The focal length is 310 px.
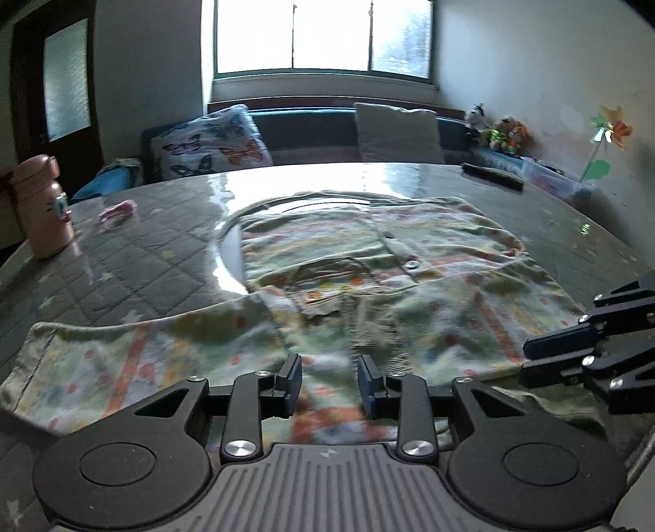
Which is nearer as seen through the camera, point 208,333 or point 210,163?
point 208,333

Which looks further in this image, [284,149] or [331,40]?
[331,40]

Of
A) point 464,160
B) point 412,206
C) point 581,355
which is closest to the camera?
point 581,355

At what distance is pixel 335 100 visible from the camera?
203.2 centimetres

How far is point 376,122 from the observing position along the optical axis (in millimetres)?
1728

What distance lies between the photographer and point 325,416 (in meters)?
0.154

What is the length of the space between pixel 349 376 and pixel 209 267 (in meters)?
0.187

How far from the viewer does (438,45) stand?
84.15 inches

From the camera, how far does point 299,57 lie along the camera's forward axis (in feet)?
6.890

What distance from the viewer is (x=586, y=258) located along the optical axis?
34.1 centimetres

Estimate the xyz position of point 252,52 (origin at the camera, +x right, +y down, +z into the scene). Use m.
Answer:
(-0.673, -2.010, 1.975)

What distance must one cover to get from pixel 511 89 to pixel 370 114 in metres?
1.128

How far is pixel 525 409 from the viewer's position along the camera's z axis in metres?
0.071

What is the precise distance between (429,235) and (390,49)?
2.884m

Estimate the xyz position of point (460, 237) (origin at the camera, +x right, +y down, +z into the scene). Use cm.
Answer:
(16.3, -6.2, 35.4)

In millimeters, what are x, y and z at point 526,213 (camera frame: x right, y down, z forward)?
(363, -136, 466)

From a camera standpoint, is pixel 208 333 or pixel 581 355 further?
pixel 208 333

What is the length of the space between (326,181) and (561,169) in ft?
5.890

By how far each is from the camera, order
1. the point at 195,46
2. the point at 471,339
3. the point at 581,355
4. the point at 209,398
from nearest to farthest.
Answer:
1. the point at 209,398
2. the point at 581,355
3. the point at 471,339
4. the point at 195,46

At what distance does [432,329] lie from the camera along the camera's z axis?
0.672ft

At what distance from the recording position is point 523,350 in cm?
18.4

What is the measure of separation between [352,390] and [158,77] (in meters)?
2.141

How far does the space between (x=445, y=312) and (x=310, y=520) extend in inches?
7.74
